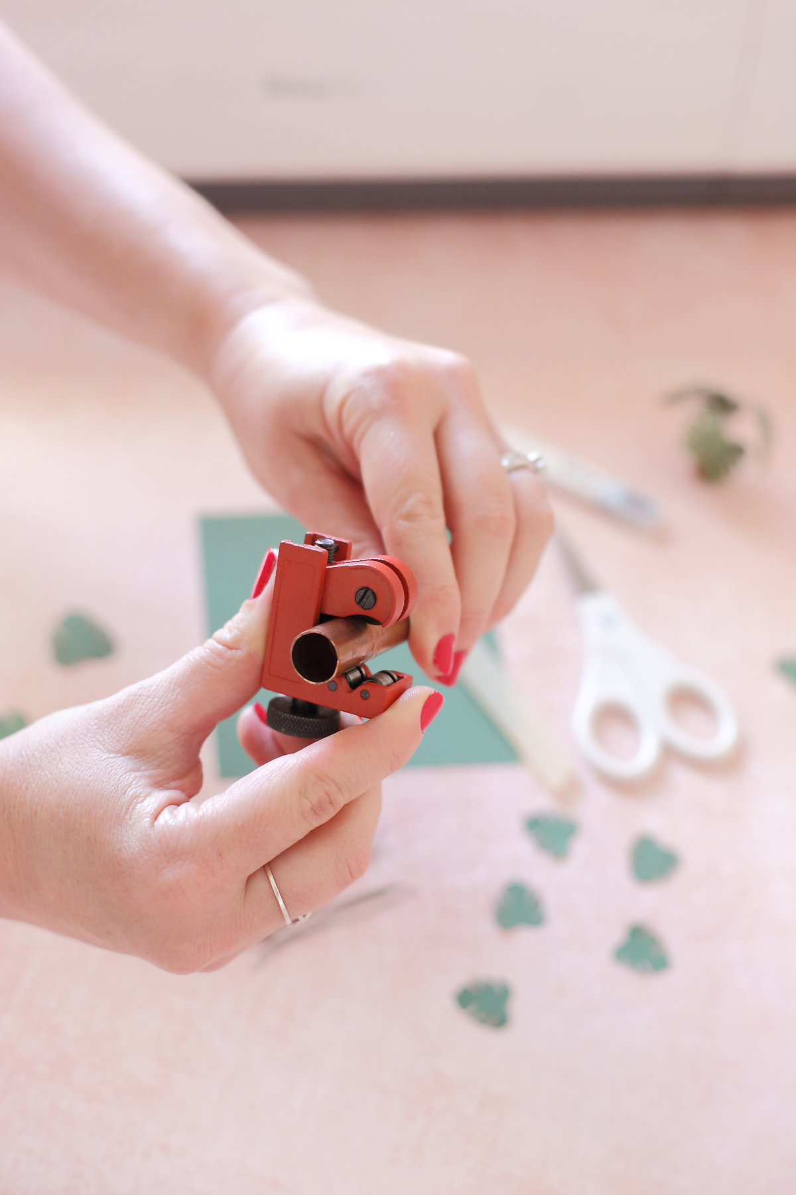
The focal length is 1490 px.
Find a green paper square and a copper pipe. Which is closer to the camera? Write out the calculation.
Green paper square: pixel (228, 597), depth ≈ 70.6 cm
Copper pipe: pixel (343, 646), depth ≈ 45.9 cm
Depths: 45.9 < 70.6
Closer to the camera: copper pipe
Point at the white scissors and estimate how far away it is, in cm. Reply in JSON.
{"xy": [637, 688], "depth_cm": 67.5}
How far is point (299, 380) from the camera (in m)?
0.578
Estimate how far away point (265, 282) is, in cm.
62.3
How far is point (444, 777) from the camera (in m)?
0.650
